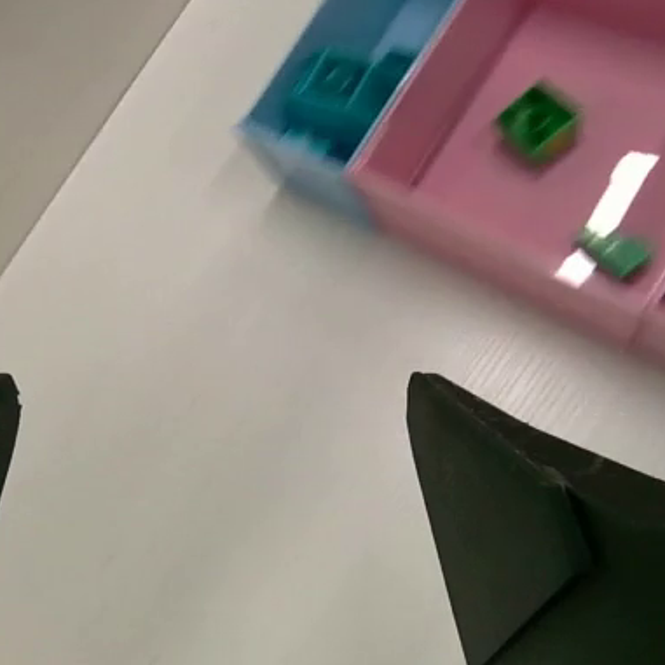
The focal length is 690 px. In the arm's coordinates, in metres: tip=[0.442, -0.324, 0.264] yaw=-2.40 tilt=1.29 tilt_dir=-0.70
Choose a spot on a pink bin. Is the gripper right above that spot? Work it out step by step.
Pink bin: pixel (657, 84)
Where the gripper would land: (419, 495)
Offset right in the image ≈ 0.151 m
Offset up in the image ≈ 0.208 m
Image right, in the arm's axes = (cos(yaw), sin(yaw)) = (cos(-2.40), sin(-2.40)) = (-0.737, -0.675)
Image up, in the arm's axes = (-sin(yaw), cos(yaw)) = (0.675, -0.737)
Move = offset right · image right + offset up · image up = 0.151 · (-0.737, -0.675) + 0.208 · (0.675, -0.737) = (0.029, -0.255) m
New position = tip + move = (0.442, -0.324) + (0.029, -0.255) = (0.471, -0.579) m
Distance to move = √(0.029² + (-0.255)²) = 0.257 m
Lined up (within 0.02 m)? 0.257 ≥ 0.02, so no
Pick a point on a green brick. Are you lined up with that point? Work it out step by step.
Green brick: pixel (538, 123)
Where the gripper would land: (419, 495)
Offset right in the image ≈ 0.089 m
Offset up in the image ≈ 0.191 m
Image right, in the arm's axes = (cos(yaw), sin(yaw)) = (cos(-2.40), sin(-2.40)) = (-0.737, -0.675)
Image up, in the arm's axes = (-sin(yaw), cos(yaw)) = (0.675, -0.737)
Move = offset right · image right + offset up · image up = 0.089 · (-0.737, -0.675) + 0.191 · (0.675, -0.737) = (0.063, -0.201) m
New position = tip + move = (0.442, -0.324) + (0.063, -0.201) = (0.505, -0.525) m
Distance to move = √(0.063² + (-0.201)²) = 0.211 m
Lined up (within 0.02 m)? 0.211 ≥ 0.02, so no
